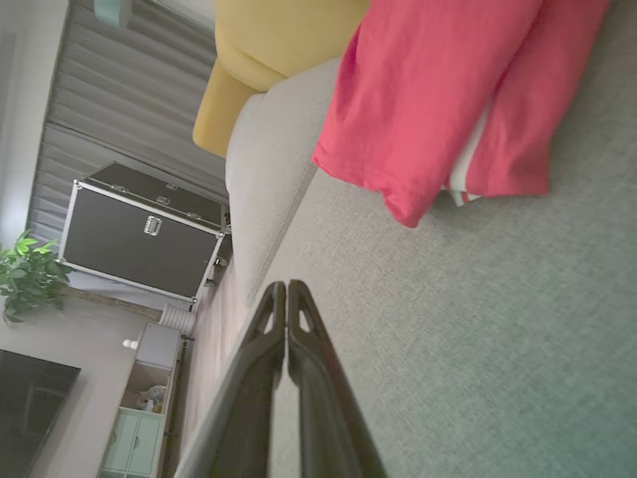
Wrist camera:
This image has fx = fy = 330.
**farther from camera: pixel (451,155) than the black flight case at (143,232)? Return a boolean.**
False

